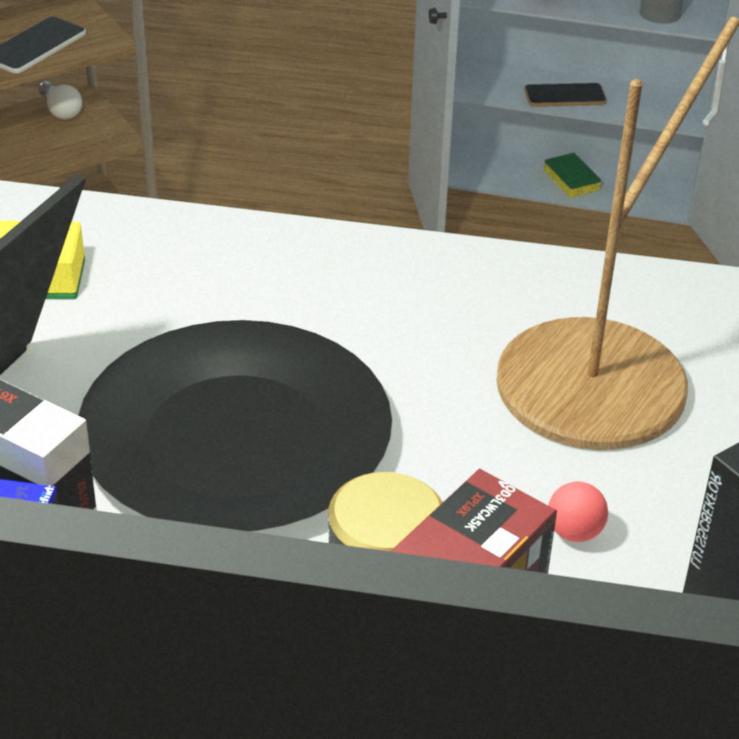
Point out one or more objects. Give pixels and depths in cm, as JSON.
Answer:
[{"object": "plate", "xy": [235, 424], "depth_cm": 120.3}, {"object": "hex key", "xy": [717, 93], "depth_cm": 125.1}]

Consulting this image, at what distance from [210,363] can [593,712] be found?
73.8 centimetres

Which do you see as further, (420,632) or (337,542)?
(337,542)

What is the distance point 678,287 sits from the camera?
1.352m

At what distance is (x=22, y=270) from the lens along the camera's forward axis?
1.128 metres

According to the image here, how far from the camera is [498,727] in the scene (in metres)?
0.565

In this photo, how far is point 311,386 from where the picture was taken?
123.4cm

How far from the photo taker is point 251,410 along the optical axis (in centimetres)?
121.6

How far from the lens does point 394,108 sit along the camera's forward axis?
11.036 ft

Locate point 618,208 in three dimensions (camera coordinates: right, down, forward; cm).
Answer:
(17.8, -11.6, 113.5)

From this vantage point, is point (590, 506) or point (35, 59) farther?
point (35, 59)

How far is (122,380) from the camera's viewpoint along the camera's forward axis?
1221 millimetres

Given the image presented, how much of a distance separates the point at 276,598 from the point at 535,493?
2.095 ft

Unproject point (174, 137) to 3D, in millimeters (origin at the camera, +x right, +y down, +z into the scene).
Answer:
(-401, -477, 3259)

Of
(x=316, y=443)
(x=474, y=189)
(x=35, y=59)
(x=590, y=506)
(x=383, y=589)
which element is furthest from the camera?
(x=474, y=189)

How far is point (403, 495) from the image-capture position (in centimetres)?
100.1

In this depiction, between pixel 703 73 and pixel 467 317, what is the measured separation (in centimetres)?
27.5

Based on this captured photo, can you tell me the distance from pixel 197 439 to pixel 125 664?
2.020ft
